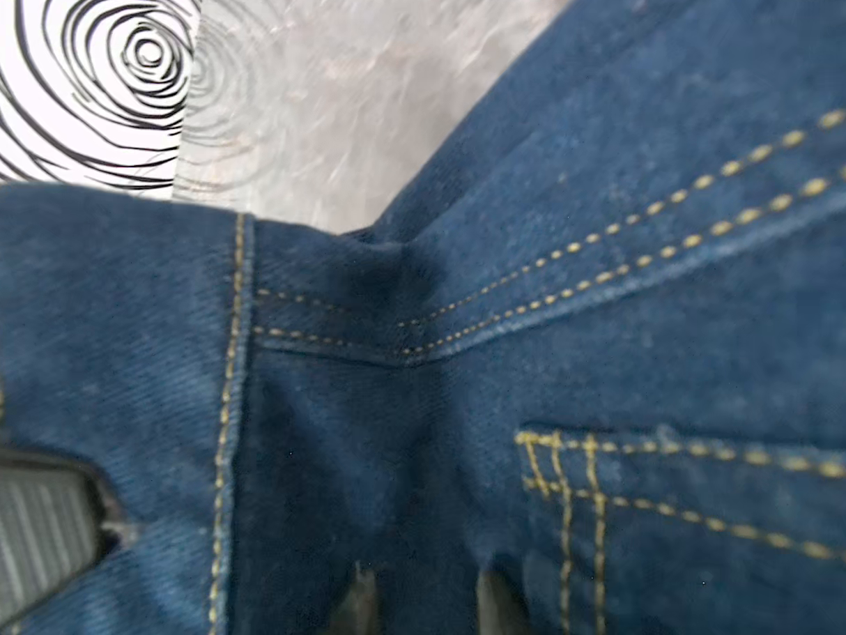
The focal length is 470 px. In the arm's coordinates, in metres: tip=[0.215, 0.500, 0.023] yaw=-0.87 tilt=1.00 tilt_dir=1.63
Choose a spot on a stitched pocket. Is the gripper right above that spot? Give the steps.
Stitched pocket: pixel (785, 565)
Where the gripper would land: (431, 597)
Error right in the image ≈ 0.058 m
Error up in the image ≈ 0.023 m
Image right, in the arm's axes = (cos(yaw), sin(yaw)) = (cos(-0.87), sin(-0.87)) = (0.645, -0.764)
Image up, in the arm's axes = (-sin(yaw), cos(yaw)) = (0.764, 0.645)
Move = error right × image right + error up × image up = 0.058 × (0.645, -0.764) + 0.023 × (0.764, 0.645) = (0.055, -0.029) m
Goal = tip + move = (0.215, 0.500) + (0.055, -0.029) = (0.270, 0.471) m
Length of the move = √(0.055² + (-0.029)²) = 0.062 m
Lined up (within 0.02 m)? 0.062 ≥ 0.02, so no
